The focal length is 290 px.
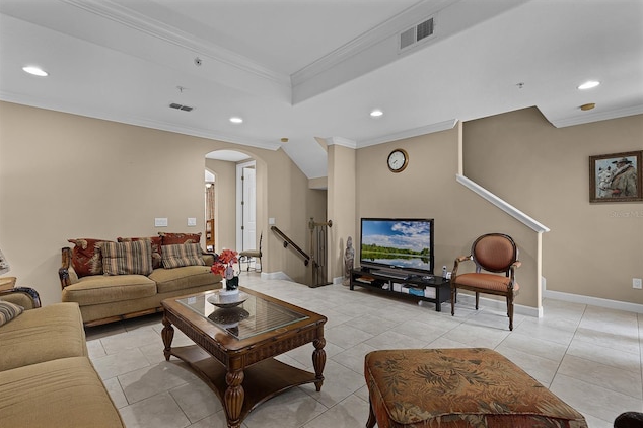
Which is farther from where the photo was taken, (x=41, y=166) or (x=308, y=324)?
(x=41, y=166)

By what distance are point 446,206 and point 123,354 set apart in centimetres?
424

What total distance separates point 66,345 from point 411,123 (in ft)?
14.3

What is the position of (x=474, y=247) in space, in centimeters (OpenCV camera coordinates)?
(201, 45, 387)

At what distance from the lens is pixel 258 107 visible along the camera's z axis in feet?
12.1

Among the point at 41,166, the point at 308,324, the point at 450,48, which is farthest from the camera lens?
the point at 41,166

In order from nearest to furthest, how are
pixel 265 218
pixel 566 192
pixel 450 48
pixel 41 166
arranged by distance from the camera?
pixel 450 48 → pixel 41 166 → pixel 566 192 → pixel 265 218

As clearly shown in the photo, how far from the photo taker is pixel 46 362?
57.7 inches

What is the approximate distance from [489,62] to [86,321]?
176 inches

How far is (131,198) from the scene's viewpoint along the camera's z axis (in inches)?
162

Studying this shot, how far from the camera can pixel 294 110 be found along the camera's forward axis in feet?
12.4

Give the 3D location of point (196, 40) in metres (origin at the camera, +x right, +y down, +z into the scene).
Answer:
(-1.14, -1.58, 2.67)

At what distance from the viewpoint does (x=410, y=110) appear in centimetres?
378

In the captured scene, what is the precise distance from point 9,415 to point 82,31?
253cm

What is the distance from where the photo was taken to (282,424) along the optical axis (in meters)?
1.71

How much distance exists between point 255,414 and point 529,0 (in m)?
3.11

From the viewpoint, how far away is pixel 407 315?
142 inches

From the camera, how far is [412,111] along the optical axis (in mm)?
3813

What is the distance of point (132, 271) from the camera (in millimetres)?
3451

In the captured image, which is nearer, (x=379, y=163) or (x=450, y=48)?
(x=450, y=48)

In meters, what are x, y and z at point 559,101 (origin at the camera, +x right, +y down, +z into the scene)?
(2.82, -1.33, 3.49)

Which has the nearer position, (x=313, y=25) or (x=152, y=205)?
(x=313, y=25)

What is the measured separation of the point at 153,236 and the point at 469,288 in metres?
4.22
